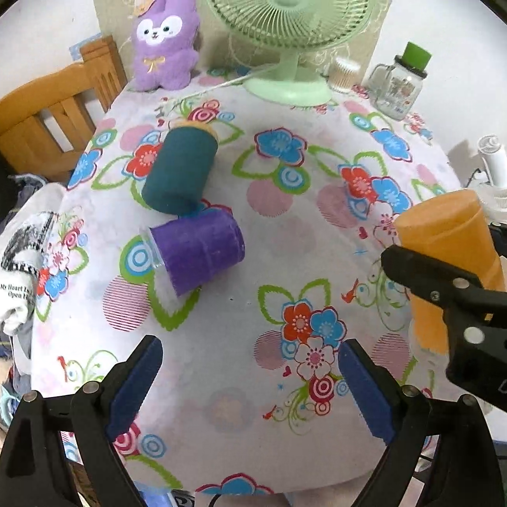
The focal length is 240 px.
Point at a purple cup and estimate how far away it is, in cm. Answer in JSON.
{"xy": [201, 245], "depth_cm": 18.8}
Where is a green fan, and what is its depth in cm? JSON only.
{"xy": [286, 87], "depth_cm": 33.6}
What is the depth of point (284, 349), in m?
0.22
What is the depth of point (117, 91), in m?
0.37
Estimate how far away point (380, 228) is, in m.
0.27
